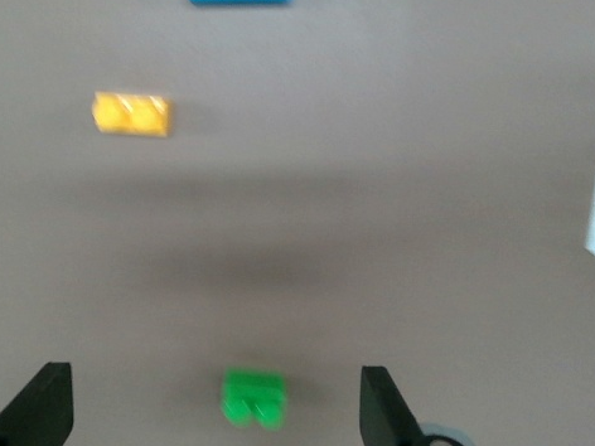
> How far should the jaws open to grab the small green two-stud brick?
6.5 cm
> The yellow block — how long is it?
6.8 cm
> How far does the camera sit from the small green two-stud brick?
50.2 cm
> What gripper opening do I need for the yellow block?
3.6 cm
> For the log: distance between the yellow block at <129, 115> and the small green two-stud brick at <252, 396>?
30.8 cm
